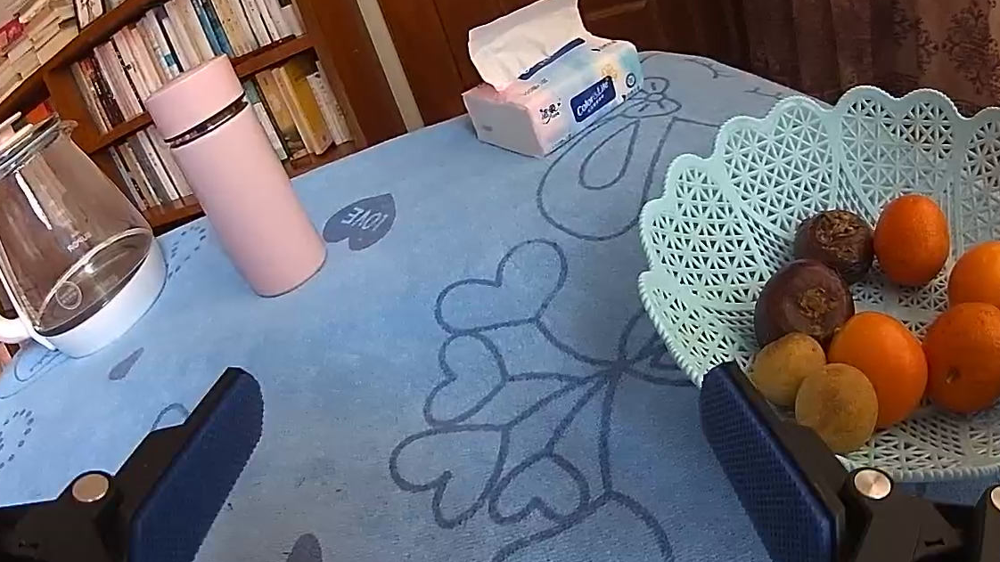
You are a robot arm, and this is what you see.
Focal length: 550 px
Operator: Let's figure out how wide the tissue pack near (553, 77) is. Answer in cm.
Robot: 14.7 cm
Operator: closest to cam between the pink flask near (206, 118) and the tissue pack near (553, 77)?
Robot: the pink flask
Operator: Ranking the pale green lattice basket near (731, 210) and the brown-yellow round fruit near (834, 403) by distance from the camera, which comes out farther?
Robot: the pale green lattice basket
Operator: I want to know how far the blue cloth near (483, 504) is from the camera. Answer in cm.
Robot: 18.5 cm
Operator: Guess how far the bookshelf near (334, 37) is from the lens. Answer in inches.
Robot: 41.4 in
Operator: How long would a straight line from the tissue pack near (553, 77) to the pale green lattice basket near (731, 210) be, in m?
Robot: 0.207 m
